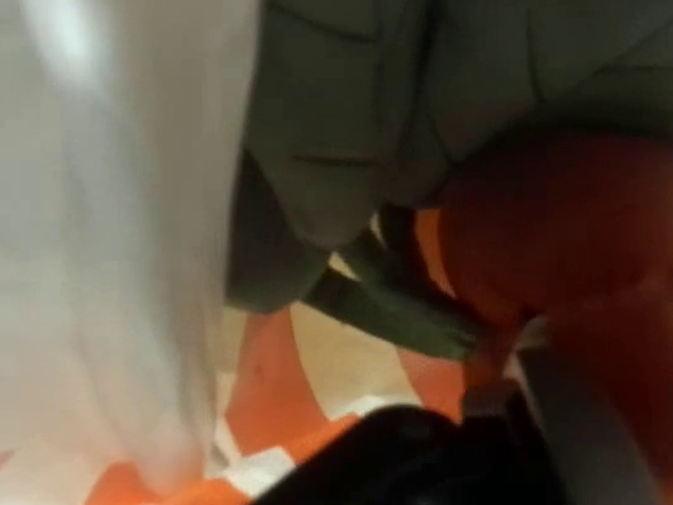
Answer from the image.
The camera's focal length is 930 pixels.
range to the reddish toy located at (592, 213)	143 mm
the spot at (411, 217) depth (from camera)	180 mm
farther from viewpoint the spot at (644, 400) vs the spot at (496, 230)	the spot at (496, 230)
